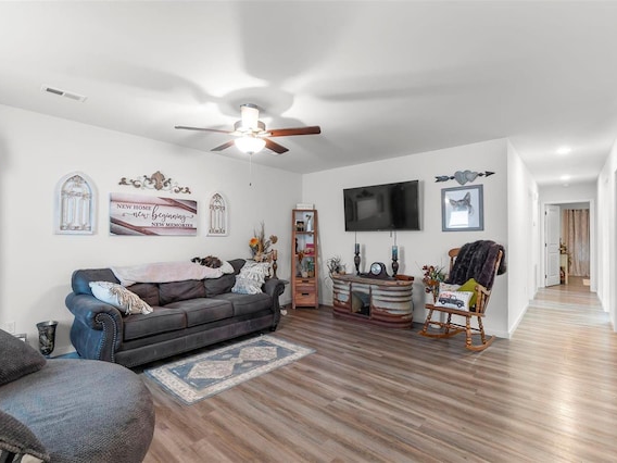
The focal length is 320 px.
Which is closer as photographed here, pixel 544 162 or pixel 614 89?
pixel 614 89

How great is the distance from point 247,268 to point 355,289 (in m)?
1.62

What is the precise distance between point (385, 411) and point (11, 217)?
364 centimetres

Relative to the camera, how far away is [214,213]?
15.1 feet

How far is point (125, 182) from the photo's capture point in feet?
12.1

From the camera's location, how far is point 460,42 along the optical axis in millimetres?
2005

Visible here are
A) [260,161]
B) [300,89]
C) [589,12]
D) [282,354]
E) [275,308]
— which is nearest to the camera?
[589,12]

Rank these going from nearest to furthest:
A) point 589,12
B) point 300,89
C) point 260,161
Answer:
point 589,12 < point 300,89 < point 260,161

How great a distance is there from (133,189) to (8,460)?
11.3 feet

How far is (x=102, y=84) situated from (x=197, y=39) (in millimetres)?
1090

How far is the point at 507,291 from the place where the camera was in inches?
156

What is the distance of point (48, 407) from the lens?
4.08 ft

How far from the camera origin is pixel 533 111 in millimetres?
3075

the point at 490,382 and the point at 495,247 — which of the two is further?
the point at 495,247

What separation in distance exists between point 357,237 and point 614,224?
3.22 m

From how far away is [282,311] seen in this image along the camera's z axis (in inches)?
200

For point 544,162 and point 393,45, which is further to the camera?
point 544,162

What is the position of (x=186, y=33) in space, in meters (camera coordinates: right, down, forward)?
(-0.73, -1.17, 1.88)

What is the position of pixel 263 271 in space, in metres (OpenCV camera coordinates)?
(-0.61, 0.53, 4.31)

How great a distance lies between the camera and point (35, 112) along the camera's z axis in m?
3.05

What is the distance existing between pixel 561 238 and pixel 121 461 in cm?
1112

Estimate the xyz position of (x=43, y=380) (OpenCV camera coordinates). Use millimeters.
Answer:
(-1229, 693, 1457)

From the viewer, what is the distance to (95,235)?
3.46 m
